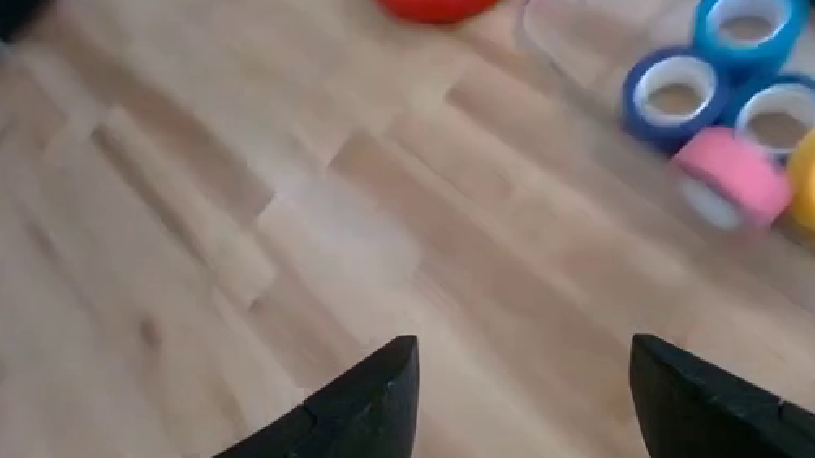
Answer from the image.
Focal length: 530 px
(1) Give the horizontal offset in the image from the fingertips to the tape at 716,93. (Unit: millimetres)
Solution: right 126 millimetres
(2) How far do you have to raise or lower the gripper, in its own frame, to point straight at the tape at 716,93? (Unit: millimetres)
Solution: up 42 millimetres
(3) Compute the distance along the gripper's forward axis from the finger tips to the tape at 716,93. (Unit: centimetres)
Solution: 22.4 centimetres
